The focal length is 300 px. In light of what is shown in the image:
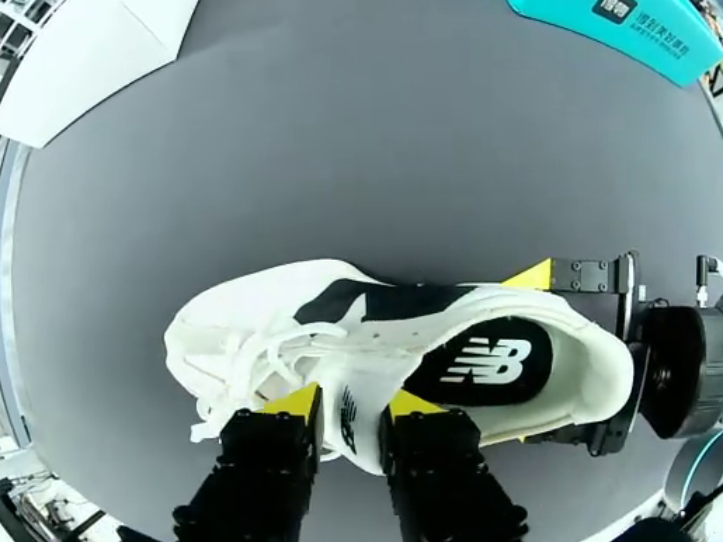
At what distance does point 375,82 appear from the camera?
0.221 metres

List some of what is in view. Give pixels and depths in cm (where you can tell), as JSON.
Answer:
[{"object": "laces", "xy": [249, 364]}, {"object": "shoe tongue", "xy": [351, 421], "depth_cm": 9.8}]

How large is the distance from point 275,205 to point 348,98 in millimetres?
111

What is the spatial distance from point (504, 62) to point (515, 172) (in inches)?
4.90

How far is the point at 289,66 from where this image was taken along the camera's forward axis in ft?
0.744

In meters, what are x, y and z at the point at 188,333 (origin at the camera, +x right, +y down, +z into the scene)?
(-0.113, 0.041, 0.168)

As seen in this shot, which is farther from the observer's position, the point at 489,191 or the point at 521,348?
the point at 489,191

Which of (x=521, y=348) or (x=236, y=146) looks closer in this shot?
(x=521, y=348)

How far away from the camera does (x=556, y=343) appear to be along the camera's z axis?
6.42 inches

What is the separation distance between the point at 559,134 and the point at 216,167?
314 millimetres

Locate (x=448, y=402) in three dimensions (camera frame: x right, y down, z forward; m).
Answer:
(0.056, 0.084, 0.171)

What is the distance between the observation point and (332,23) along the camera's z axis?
0.740 ft

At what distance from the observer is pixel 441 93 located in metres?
0.217

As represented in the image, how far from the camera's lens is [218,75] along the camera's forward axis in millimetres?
232

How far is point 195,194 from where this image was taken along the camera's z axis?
0.749 feet

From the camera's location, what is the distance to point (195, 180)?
229 mm

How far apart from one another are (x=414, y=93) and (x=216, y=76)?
0.662ft

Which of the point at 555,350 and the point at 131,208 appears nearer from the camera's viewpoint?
the point at 555,350
